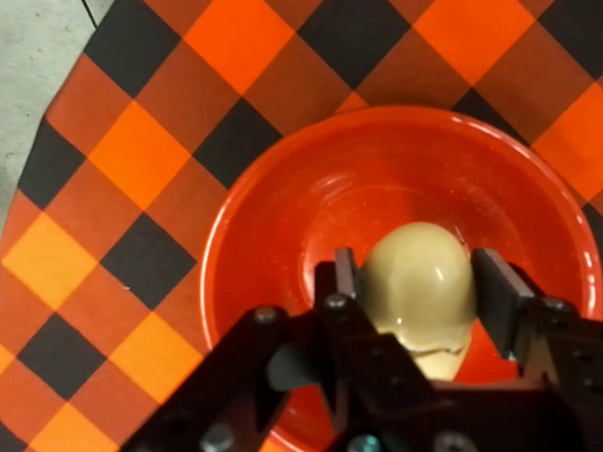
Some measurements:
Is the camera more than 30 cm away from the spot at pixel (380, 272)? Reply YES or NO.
NO
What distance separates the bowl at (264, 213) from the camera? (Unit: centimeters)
21.3
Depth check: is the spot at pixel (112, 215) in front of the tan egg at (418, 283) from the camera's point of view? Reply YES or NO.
NO
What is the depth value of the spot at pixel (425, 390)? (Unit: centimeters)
8.7
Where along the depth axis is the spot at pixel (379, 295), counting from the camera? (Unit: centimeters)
15.5
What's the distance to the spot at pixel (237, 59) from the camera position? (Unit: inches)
9.1
